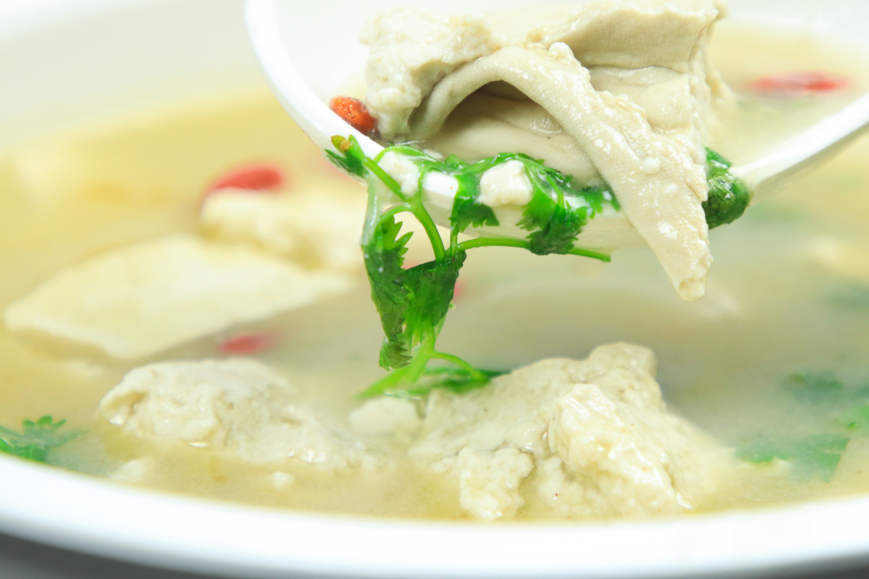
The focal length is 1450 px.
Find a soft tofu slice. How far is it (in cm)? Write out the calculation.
Pixel: (568, 100)
Edges: (361, 38), (702, 143)
Size in the image = sqrt((702 - 361)^2 + (143 - 38)^2) = 357 px
Physical size: about 5.3 cm
Depth = focal length * physical size / size in the image = 1450 * 5.3 / 357 = 21.5 cm
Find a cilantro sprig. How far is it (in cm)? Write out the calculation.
Pixel: (438, 277)
Edges: (372, 287), (713, 153)
Size in the image = sqrt((713 - 372)^2 + (287 - 153)^2) = 366 px
Physical size: about 5.3 cm
Depth = focal length * physical size / size in the image = 1450 * 5.3 / 366 = 21.0 cm
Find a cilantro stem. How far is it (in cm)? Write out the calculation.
Pixel: (524, 246)
Edges: (458, 243), (611, 255)
Size in the image = sqrt((611 - 458)^2 + (255 - 243)^2) = 153 px
Physical size: about 2.2 cm
Depth = focal length * physical size / size in the image = 1450 * 2.2 / 153 = 20.8 cm
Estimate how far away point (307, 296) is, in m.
0.279
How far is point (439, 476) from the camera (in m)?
0.224
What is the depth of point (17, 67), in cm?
31.5
